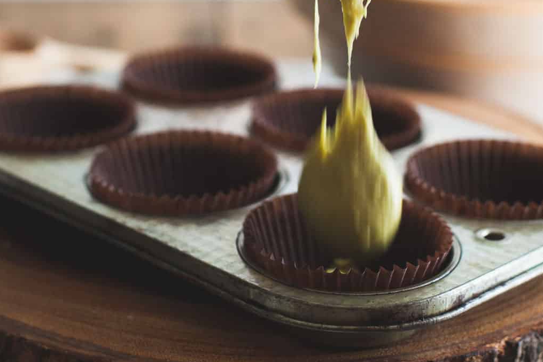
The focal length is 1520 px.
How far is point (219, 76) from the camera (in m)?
0.686
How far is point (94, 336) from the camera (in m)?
0.483
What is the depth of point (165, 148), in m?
0.577
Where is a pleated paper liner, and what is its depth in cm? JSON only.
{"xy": [310, 266], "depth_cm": 52.0}
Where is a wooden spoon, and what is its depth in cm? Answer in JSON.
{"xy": [4, 55], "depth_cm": 75.4}
